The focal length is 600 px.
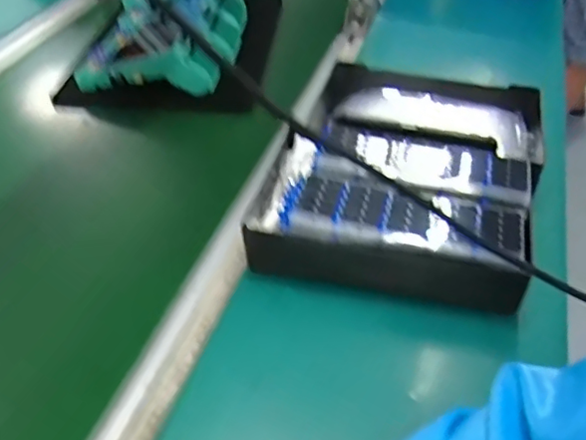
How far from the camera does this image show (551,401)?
0.335 m

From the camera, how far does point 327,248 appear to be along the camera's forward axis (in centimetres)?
51.4

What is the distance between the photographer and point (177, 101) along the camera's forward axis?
790 millimetres

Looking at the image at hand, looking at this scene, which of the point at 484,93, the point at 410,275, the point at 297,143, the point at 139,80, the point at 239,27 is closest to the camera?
the point at 410,275

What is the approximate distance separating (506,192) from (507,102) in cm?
20.9

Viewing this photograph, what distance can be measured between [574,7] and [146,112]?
4.041 feet

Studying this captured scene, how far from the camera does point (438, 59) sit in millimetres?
1073

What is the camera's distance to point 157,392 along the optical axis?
0.471 metres

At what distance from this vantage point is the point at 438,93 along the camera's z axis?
0.696 metres

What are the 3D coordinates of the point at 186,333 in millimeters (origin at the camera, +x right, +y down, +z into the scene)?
(-88, 96, 518)

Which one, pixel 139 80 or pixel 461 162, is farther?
pixel 139 80

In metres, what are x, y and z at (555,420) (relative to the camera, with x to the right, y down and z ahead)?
(0.147, 0.112, 0.315)

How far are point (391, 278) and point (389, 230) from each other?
0.056 m

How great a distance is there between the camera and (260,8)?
3.126 ft

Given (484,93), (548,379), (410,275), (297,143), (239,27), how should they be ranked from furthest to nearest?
(239,27) → (484,93) → (297,143) → (410,275) → (548,379)

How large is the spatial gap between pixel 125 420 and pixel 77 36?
79.8 cm

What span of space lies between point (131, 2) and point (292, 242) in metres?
0.595

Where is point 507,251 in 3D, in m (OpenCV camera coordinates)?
(0.176, 0.026, 0.471)

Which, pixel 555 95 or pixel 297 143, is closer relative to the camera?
pixel 297 143

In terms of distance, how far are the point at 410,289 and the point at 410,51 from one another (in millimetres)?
665

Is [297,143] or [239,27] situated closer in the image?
[297,143]

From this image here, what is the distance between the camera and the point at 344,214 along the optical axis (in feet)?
1.656

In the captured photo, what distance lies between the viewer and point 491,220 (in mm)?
502
